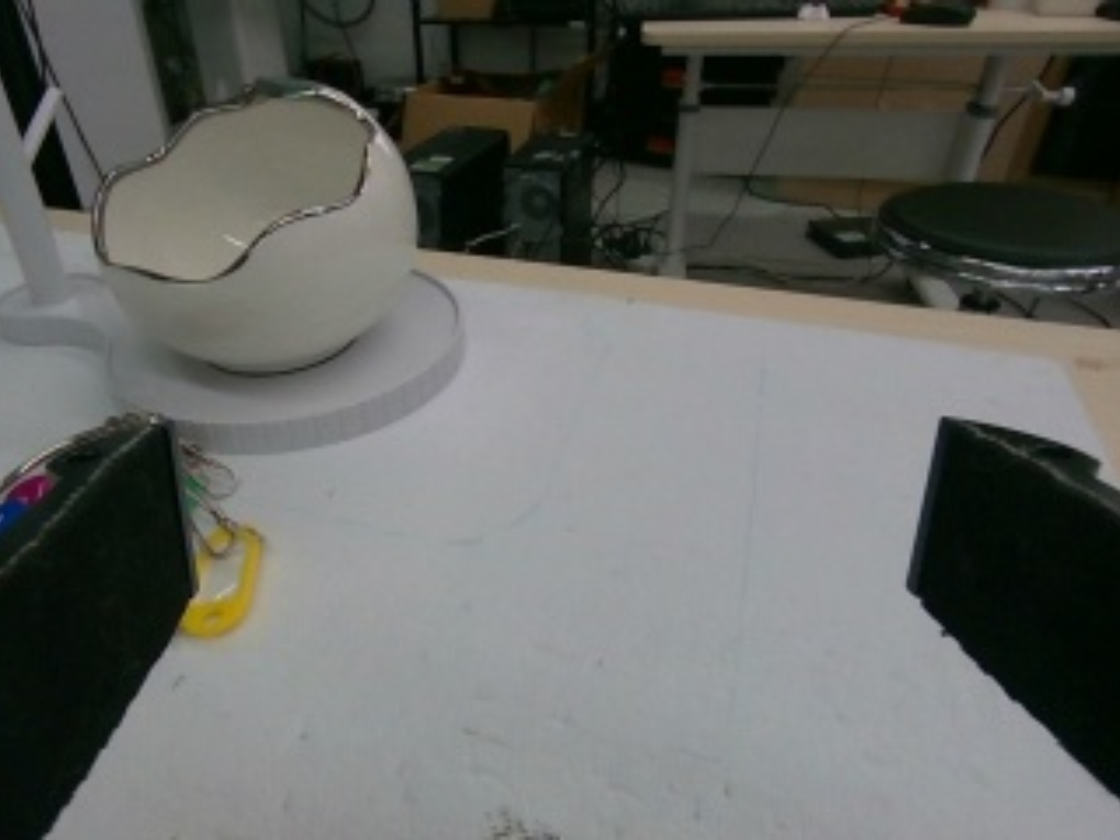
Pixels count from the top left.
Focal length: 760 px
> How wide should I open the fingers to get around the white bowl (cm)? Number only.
12.4
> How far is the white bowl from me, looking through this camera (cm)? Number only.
35.6
